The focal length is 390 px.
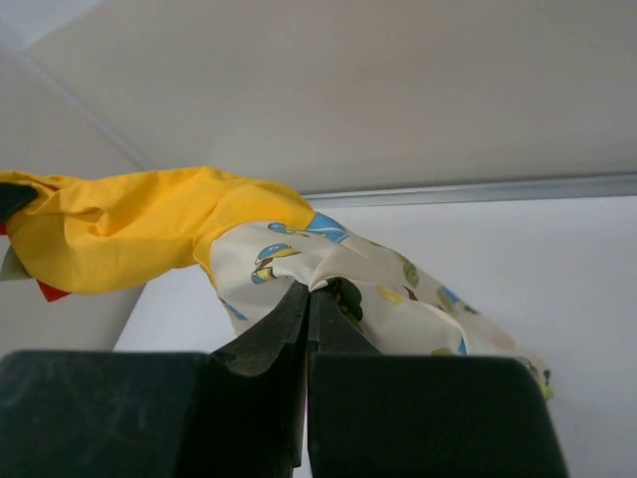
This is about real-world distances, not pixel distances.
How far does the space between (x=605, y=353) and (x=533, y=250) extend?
0.573 feet

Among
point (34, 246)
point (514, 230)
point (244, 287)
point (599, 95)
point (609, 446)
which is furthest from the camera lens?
point (514, 230)

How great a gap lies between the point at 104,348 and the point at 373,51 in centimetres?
81.5

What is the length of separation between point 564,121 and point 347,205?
16.09 inches

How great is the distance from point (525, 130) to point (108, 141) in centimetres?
84.6

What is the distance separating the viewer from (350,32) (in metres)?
0.527

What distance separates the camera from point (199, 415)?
0.033 metres

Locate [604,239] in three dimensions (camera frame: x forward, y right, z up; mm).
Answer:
(582, 418, -5)

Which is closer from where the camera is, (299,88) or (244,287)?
(244,287)

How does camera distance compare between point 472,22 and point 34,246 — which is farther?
point 472,22

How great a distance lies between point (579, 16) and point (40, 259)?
2.099 feet

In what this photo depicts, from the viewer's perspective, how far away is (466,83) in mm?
557

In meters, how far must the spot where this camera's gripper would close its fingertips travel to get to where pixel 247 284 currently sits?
0.047

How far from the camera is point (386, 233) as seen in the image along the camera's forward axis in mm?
743

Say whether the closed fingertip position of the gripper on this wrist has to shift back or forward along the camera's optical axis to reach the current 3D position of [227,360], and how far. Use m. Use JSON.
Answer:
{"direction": "back", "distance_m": 0.078}

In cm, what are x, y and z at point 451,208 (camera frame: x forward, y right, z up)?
(71.8, 22.8, 5.0)

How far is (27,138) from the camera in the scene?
73.2cm

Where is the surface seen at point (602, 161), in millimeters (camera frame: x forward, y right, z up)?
(627, 447, 120)

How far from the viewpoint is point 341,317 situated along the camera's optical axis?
0.334 ft

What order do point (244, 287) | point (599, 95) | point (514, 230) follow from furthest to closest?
point (514, 230), point (599, 95), point (244, 287)

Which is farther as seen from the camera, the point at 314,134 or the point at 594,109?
the point at 314,134

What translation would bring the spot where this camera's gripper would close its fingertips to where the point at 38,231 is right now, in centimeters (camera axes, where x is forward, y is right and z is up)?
(21.8, -26.9, 2.3)

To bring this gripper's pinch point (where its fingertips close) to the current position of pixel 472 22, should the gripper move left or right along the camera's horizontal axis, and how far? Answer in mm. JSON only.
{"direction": "right", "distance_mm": 186}

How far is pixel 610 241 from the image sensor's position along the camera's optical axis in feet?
1.892

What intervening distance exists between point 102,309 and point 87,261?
1.919 ft

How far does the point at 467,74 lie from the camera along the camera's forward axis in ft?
1.789

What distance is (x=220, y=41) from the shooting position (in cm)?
58.3
